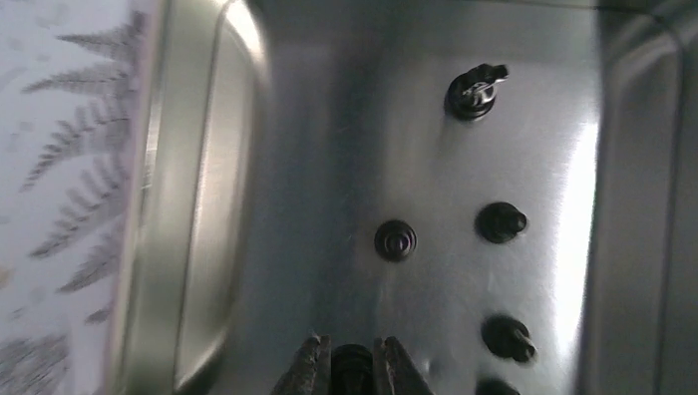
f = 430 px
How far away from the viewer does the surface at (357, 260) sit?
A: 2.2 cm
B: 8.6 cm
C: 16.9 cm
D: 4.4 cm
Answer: C
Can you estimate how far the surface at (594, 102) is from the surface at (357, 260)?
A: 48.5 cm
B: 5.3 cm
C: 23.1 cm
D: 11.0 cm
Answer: D
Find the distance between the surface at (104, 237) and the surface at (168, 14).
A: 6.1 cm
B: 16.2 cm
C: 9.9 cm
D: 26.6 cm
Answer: C
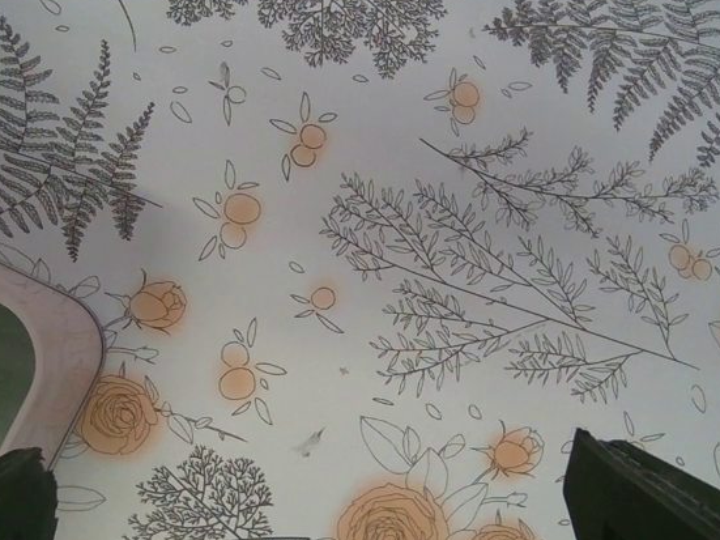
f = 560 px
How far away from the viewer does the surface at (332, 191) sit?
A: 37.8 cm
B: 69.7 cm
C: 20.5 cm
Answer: C
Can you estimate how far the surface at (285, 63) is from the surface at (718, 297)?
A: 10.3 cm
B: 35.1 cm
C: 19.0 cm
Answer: C
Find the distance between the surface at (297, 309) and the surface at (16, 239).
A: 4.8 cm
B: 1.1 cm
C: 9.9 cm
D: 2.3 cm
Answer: C
